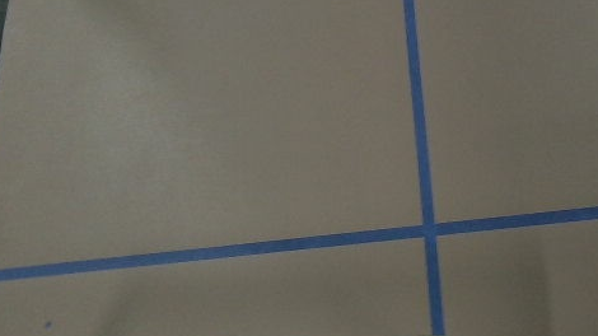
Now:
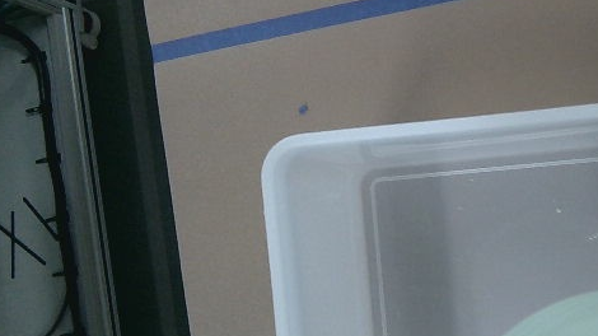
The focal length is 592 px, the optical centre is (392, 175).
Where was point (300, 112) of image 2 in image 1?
[46, 326]
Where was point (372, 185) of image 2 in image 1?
out of view
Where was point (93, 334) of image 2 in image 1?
out of view
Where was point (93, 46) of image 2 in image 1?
hidden
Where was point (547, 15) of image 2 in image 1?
[198, 280]
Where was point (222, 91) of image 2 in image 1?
out of view
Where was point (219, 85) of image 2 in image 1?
out of view
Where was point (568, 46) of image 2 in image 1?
[206, 300]
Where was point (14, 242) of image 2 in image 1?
out of view
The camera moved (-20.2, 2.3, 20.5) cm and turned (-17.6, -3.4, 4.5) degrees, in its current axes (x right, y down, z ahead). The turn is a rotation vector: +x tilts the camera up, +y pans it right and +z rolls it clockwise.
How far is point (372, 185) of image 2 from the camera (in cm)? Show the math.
Same point in image 1: out of view, so can't triangulate
Depth ≈ 30.1 cm
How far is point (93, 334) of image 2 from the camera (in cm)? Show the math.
Same point in image 1: out of view, so can't triangulate
Depth ≈ 108.7 cm
